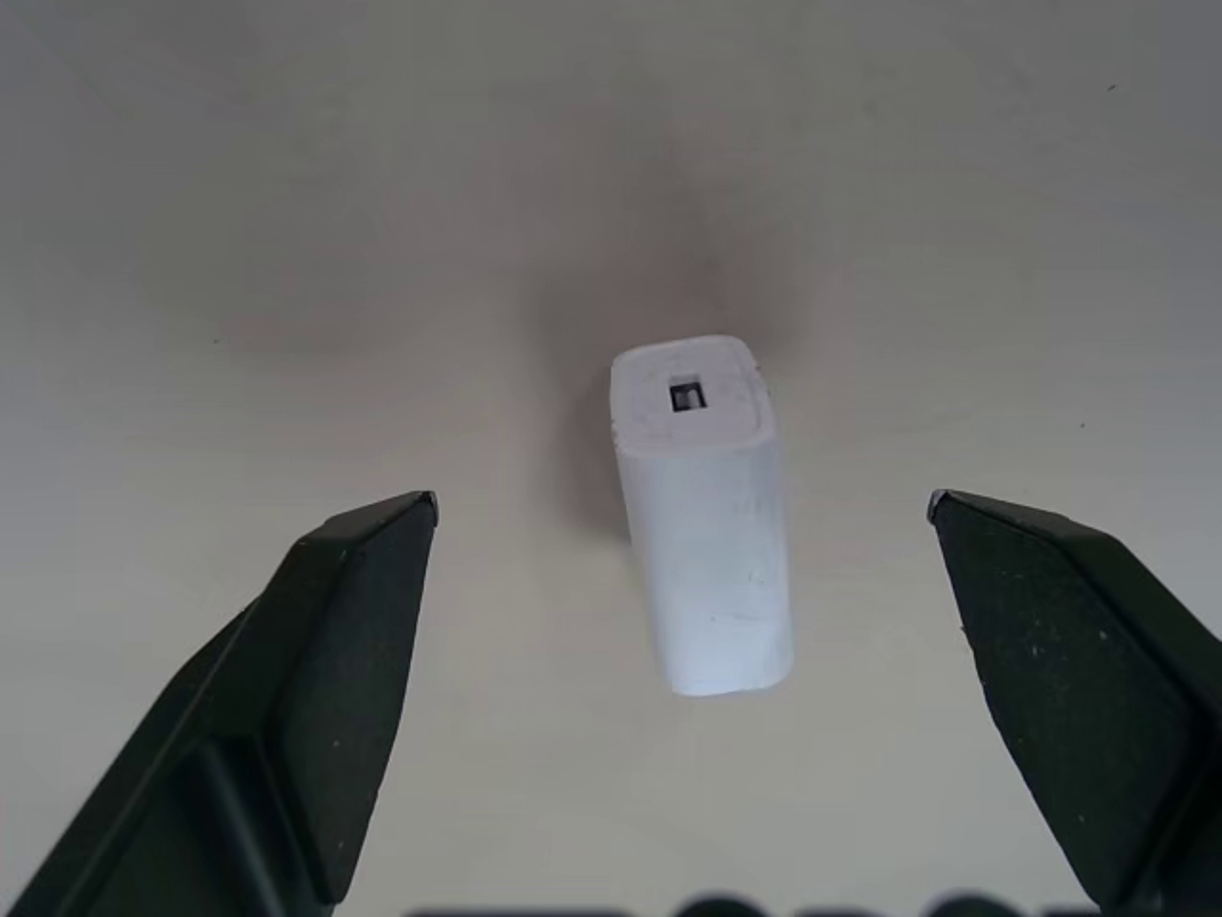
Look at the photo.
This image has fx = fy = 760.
Width across the small white boxy charger, please. In m, please.
0.021m.
How much length does the small white boxy charger have?
A) 0.054m
B) 0.028m
C) 0.014m
A) 0.054m
How far into the scene is the small white boxy charger, counting from the camera?
A) 0.100m
B) 0.217m
C) 0.046m
D) 0.021m
A) 0.100m
